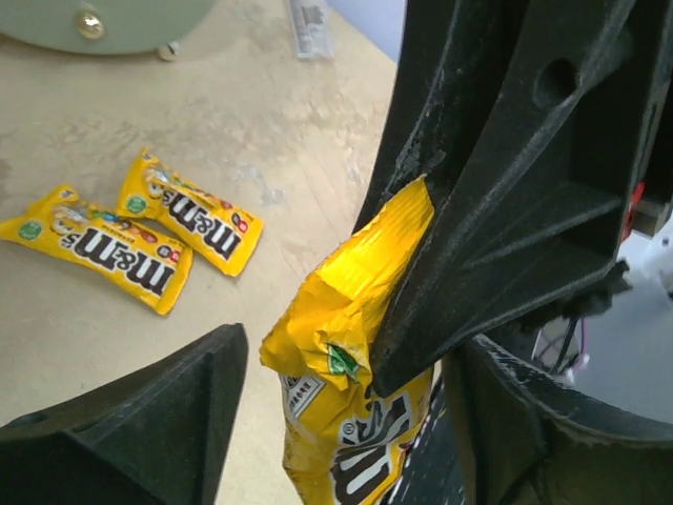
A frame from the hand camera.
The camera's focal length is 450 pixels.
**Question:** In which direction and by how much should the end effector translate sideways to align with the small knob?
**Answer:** left 9.1 in

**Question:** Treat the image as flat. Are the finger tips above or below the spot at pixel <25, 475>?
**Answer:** above

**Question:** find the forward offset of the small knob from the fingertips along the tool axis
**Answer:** 12.8 in

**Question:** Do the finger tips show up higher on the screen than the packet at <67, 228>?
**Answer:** no

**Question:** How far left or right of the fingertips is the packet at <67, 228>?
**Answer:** left 8.7 in

